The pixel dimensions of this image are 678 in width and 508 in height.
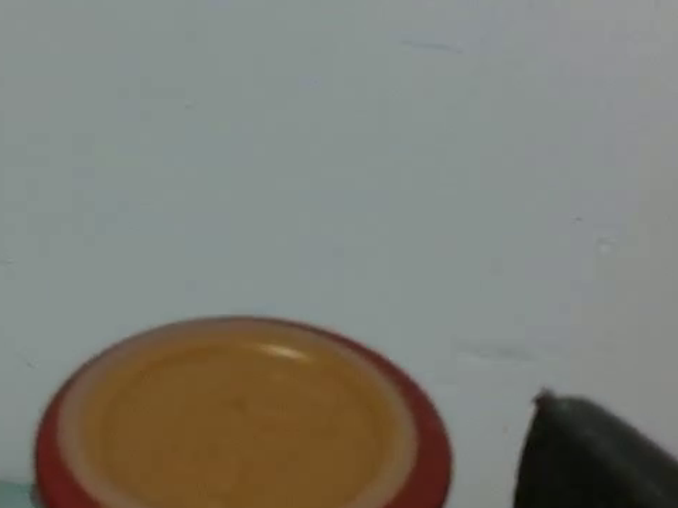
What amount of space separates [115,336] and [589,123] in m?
0.156

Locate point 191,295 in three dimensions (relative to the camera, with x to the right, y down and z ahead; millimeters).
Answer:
(-44, 13, 383)

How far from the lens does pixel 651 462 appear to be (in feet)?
0.348

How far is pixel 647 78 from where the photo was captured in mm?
329

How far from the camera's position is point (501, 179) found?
348 mm

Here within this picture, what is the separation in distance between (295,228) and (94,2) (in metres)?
0.085

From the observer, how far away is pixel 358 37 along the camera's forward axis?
336 millimetres

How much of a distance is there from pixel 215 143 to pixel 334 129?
1.36 inches

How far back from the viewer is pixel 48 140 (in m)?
0.367

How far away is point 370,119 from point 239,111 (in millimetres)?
36

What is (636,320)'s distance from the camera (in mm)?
361

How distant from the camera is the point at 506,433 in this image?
38.5 cm

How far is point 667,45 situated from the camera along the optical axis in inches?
12.77

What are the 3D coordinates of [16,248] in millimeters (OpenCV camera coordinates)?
(-99, -1, 387)

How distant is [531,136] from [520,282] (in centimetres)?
4.3

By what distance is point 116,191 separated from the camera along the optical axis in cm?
37.1

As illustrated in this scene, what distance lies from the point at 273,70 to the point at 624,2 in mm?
90

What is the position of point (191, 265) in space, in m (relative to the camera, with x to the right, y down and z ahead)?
(-0.043, 0.004, 0.378)
